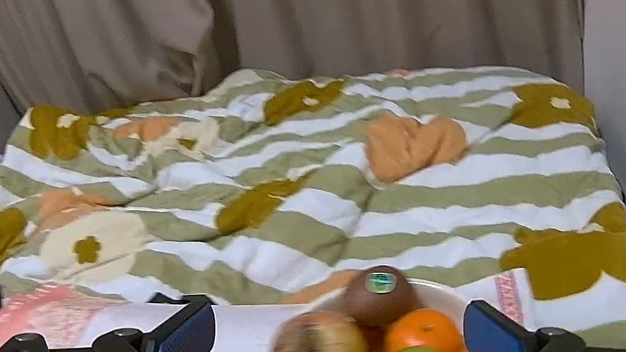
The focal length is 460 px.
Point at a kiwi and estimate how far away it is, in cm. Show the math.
Pixel: (378, 296)
Endpoints: (348, 314), (406, 278)
Apparent size = √((406 − 348)² + (314 − 278)²) = 68 px
Real size ≈ 5.4 cm
Distance from the camera = focal length × real size ÷ apparent size = 460 × 5.4 ÷ 68 = 36.5 cm
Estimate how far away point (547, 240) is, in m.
0.584
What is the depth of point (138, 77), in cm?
140.0
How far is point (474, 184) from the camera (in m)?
0.822
